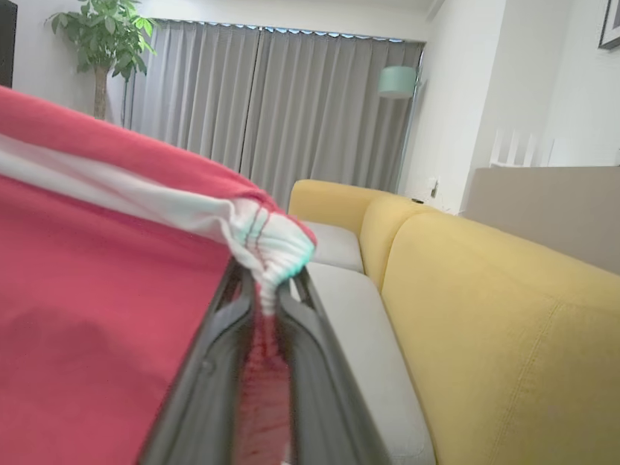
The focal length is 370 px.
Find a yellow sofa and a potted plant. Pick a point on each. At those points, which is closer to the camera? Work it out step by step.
Yellow sofa: at (530, 324), depth ~ 53.3 cm
Potted plant: at (105, 33), depth ~ 304.1 cm
Comparison: 53.3 < 304.1
Closer: yellow sofa
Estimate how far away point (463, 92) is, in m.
1.967
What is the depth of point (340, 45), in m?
3.529
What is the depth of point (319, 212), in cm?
301.3
